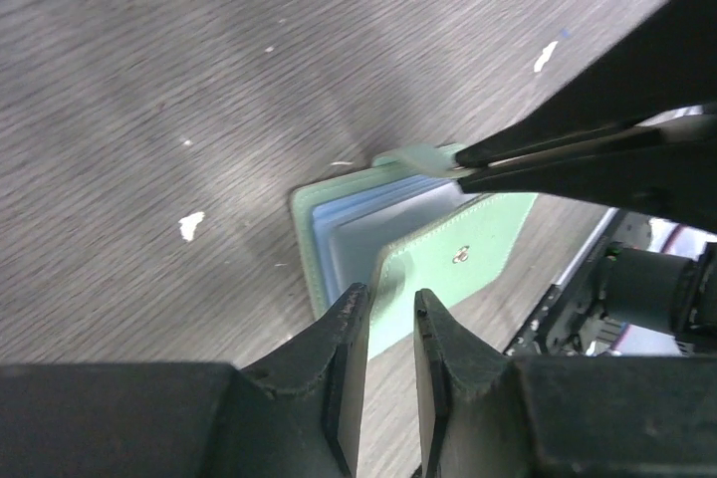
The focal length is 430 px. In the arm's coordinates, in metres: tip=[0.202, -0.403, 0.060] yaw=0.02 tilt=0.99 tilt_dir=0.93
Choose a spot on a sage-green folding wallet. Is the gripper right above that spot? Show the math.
Sage-green folding wallet: pixel (447, 258)
Spot straight below the gripper: (389, 293)
Gap right in the image ~ 0.027 m
Gap up in the image ~ 0.009 m
Image right, in the arm's axes = (cos(yaw), sin(yaw)) = (cos(0.02), sin(0.02)) = (1.000, 0.020)
Image up, in the arm's axes = (-sin(yaw), cos(yaw)) = (-0.020, 1.000)
Move = gap right * image right + gap up * image up = 0.027 * (1.000, 0.020) + 0.009 * (-0.020, 1.000) = (0.027, 0.010) m
New position = tip + move = (0.202, -0.403) + (0.027, 0.010) = (0.229, -0.393) m
Distance to move = sqrt(0.027**2 + 0.010**2) = 0.029 m
Lined up (within 0.02 m)? 0.029 >= 0.02, so no
